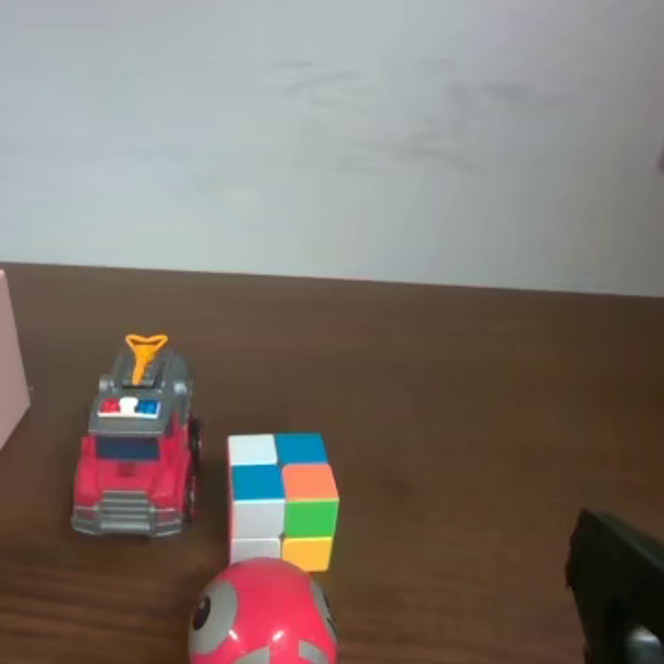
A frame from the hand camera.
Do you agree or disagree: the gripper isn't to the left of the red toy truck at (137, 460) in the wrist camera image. agree
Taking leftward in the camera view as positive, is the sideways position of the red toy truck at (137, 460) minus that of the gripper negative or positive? positive
